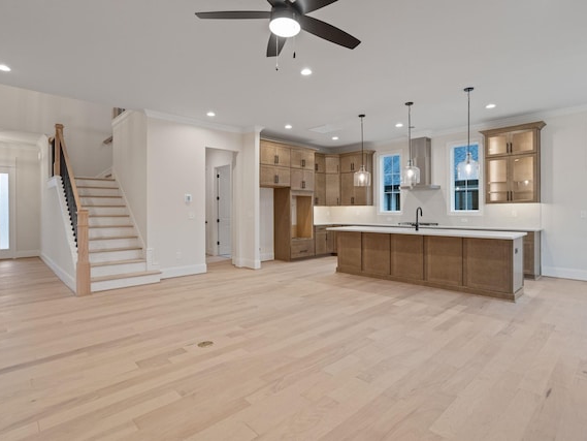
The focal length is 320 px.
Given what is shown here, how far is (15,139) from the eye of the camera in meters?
8.12

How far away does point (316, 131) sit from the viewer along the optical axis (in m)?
7.53

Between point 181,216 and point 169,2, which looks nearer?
point 169,2

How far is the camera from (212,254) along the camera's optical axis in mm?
8871

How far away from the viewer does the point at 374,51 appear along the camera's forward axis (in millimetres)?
3636

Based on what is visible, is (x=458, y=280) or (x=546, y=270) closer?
(x=458, y=280)

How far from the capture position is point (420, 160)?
746 centimetres

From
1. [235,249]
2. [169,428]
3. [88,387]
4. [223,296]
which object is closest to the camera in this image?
[169,428]

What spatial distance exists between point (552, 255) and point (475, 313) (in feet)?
11.1

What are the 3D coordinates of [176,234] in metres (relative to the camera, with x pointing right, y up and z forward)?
(-2.27, -0.28, 6.18)

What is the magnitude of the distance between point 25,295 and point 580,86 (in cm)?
886

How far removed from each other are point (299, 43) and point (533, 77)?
3.41 m

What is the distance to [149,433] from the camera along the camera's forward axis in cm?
181

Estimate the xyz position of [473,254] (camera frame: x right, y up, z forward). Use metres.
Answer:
(2.66, -0.51, 4.74)

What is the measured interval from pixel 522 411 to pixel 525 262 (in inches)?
188

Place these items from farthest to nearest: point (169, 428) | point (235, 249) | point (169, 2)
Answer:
point (235, 249) → point (169, 2) → point (169, 428)

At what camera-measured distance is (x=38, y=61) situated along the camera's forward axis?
381 cm

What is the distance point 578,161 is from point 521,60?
3029 mm

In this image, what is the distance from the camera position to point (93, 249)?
18.4 ft

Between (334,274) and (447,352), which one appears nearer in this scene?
(447,352)

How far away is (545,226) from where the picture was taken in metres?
6.06

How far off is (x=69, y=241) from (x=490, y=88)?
23.4 ft

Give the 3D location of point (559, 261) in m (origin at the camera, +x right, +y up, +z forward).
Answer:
(4.91, -0.76, 5.90)
